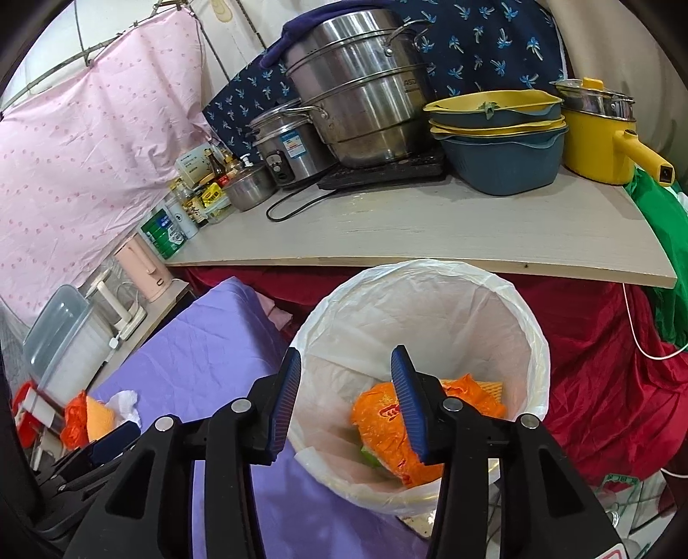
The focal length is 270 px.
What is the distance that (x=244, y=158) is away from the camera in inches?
41.00

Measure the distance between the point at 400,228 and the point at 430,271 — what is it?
0.337 ft

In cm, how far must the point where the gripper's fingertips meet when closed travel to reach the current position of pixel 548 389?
15.2

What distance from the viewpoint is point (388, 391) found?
0.987 feet

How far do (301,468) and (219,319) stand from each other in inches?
12.86

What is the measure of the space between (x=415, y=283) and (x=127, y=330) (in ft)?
2.961

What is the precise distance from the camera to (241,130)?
100.7 cm

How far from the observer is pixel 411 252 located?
31.4 cm

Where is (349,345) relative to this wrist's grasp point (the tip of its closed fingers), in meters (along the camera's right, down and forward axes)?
(0.003, 0.035, 0.201)

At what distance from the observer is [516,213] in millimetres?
292

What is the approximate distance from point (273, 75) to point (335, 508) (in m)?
1.141

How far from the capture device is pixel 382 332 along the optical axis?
1.162 feet

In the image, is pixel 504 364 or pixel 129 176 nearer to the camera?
pixel 504 364

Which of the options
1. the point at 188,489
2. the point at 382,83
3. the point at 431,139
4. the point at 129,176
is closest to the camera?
the point at 188,489

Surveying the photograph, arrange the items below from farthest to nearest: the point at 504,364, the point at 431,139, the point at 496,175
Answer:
the point at 431,139 > the point at 496,175 > the point at 504,364

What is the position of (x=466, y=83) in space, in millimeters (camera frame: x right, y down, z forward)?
(347, -591, 536)

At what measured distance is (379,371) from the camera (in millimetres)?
370

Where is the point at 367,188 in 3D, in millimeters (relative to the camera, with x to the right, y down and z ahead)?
(46, -212, 533)

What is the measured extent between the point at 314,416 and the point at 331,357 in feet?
0.254

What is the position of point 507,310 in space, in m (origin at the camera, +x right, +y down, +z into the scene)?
(0.156, 0.021, 0.223)

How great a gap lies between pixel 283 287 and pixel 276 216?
0.600 feet

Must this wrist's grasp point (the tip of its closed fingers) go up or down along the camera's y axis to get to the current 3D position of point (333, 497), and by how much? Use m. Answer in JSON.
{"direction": "down", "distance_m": 0.150}

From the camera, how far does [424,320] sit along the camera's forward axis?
0.339 m

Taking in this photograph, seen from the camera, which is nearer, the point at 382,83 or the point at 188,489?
the point at 188,489

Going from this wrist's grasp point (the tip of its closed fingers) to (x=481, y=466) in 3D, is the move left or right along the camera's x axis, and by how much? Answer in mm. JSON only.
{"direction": "right", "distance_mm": 33}

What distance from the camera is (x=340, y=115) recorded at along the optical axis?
0.415 m
